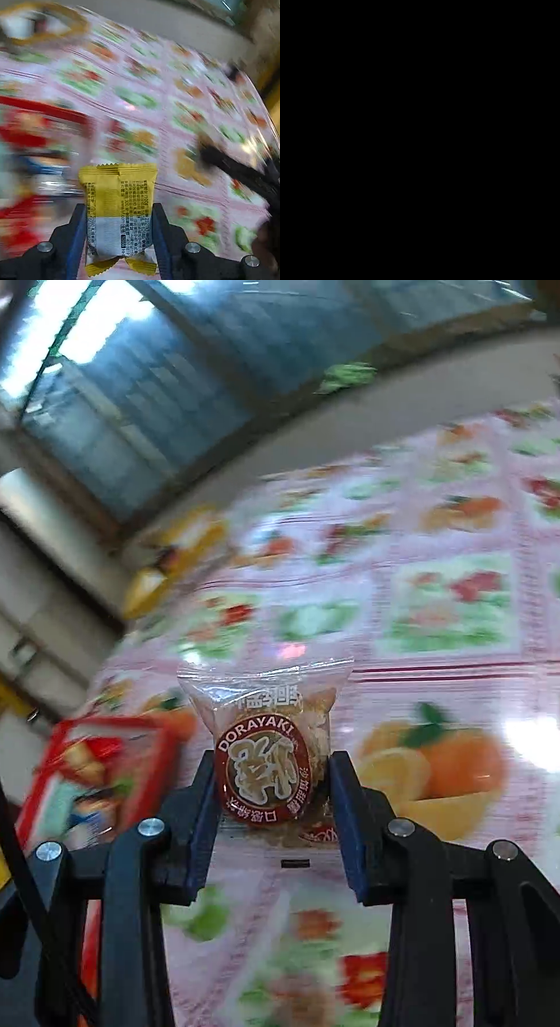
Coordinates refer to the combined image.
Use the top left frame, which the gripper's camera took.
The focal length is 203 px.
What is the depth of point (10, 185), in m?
0.192
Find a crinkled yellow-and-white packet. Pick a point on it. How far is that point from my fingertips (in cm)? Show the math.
Where the fingertips would meet: at (116, 211), depth ≈ 13.1 cm
Crinkled yellow-and-white packet: at (118, 205), depth ≈ 11.8 cm
Ahead = object depth - fingertip depth = 11.8 - 13.1 = -1.3 cm
Right of the fingertips ≈ 0.1 cm
Down from the fingertips ≈ -0.7 cm
Straight-line distance = sqrt(ahead^2 + right^2 + down^2) = sqrt((-1.3)^2 + 0.1^2 + (-0.7)^2) = 1.5 cm
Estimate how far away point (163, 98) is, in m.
0.408
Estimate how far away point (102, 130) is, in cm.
31.9
